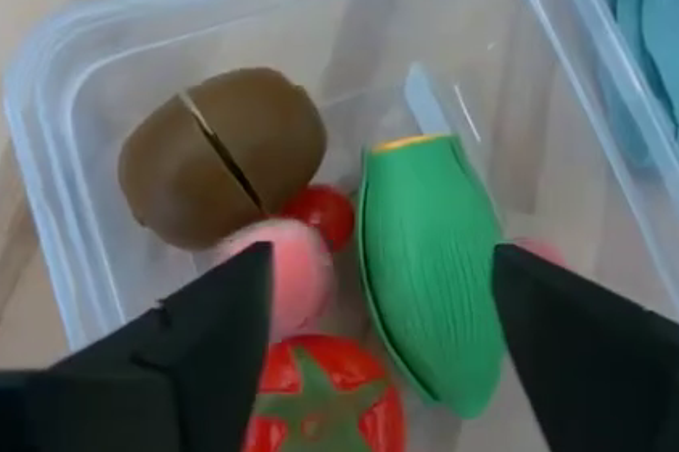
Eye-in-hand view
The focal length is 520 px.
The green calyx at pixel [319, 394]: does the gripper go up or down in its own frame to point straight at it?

down

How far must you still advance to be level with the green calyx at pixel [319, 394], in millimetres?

13 mm

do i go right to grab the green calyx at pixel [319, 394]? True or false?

false

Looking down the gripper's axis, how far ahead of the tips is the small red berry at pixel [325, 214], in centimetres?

5.7 cm

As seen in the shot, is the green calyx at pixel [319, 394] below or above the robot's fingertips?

below

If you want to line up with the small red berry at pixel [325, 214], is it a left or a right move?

left

